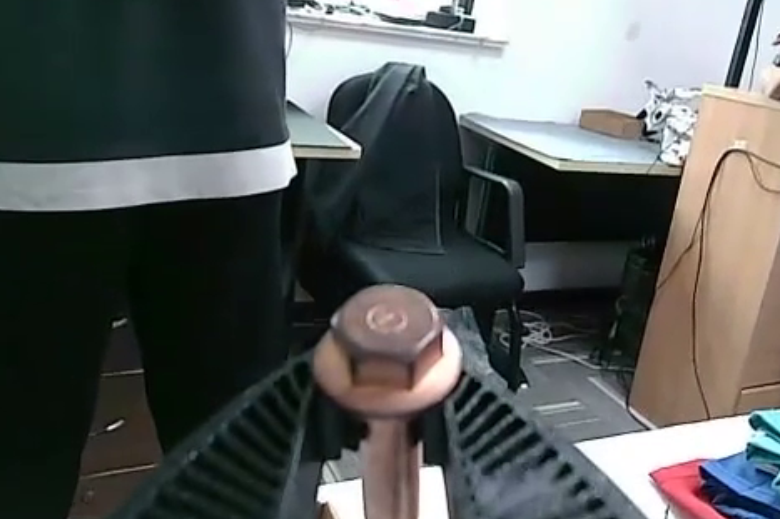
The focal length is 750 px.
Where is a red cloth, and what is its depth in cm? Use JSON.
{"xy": [678, 481], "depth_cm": 57.7}
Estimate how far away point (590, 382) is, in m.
2.074
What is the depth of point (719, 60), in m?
2.426
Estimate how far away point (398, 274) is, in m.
1.676
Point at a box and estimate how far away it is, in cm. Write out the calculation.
Pixel: (608, 122)
Edge pixels: (580, 115), (641, 130)
Apparent span = sqrt((641 - 580)^2 + (130 - 115)^2) = 63 px
Real span ≈ 19.2 cm
Distance from the camera = focal length * real span / apparent span = 750 * 19.2 / 63 = 228.6 cm
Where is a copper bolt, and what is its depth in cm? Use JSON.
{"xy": [384, 361], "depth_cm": 11.1}
